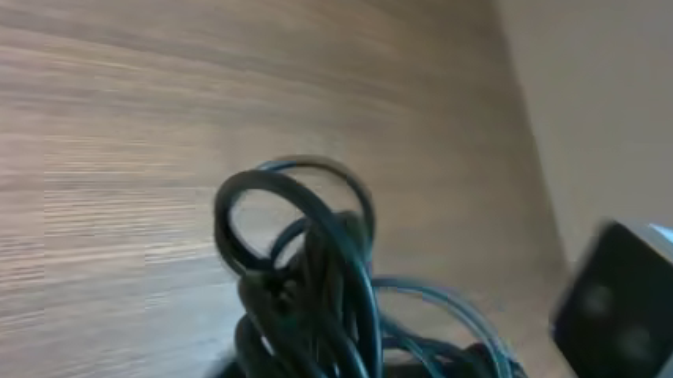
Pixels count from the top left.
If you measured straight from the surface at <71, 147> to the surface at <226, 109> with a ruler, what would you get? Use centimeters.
about 12.3 centimetres
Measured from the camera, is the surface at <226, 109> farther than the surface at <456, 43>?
no
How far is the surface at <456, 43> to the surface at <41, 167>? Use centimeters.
about 56.2 centimetres
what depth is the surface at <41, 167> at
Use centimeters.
about 30.2 centimetres
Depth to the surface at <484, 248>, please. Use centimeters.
about 61.9 centimetres
